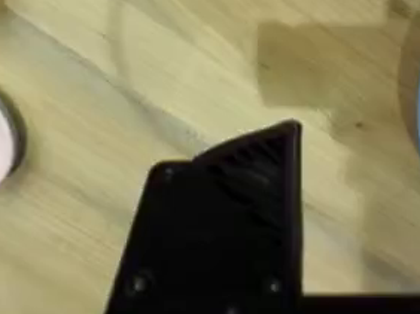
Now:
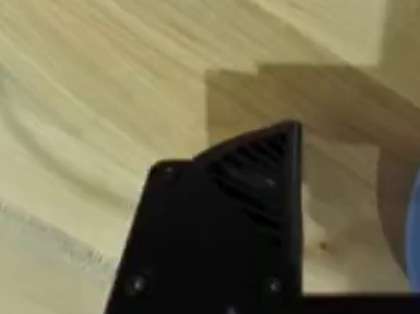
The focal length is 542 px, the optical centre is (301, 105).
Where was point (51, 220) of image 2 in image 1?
[162, 105]
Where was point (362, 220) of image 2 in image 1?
[386, 105]
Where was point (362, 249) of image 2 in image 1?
[386, 128]
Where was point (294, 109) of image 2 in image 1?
[341, 19]
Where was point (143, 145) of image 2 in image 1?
[233, 46]
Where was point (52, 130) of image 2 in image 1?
[171, 35]
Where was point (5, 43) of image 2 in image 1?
out of view
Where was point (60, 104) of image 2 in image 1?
[178, 16]
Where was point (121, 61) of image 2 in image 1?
out of view
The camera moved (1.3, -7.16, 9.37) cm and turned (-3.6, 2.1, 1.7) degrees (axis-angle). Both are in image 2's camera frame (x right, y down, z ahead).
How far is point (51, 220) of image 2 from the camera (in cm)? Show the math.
Match in image 1: (162, 105)
Lens distortion: small
With the camera's turn undone = (162, 105) rotated by (3.6, -2.1, -1.7) degrees = (140, 75)
Disparity in y = 75 - 220 = -145 px
Pixels from centre = 75 - 105 = -30 px
Depth = (focal length * move down - pixels from centre * move ahead) / disparity = (542 * (-7.16) - (-30) * 9.37) / (-145) = (-3880.72 - (-281.1)) / (-145) = -3599.62 / (-145) = 24.8 cm
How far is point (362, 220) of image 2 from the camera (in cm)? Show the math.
Match in image 1: (386, 105)
Lens distortion: small
With the camera's turn undone = (386, 105) rotated by (3.6, -2.1, -1.7) degrees = (365, 69)
Disparity in y = 69 - 220 = -151 px
Pixels from centre = 69 - 105 = -36 px
Depth = (focal length * move down - pixels from centre * move ahead) / disparity = (542 * (-7.16) - (-36) * 9.37) / (-151) = (-3880.72 - (-337.32)) / (-151) = -3543.4 / (-151) = 23.5 cm
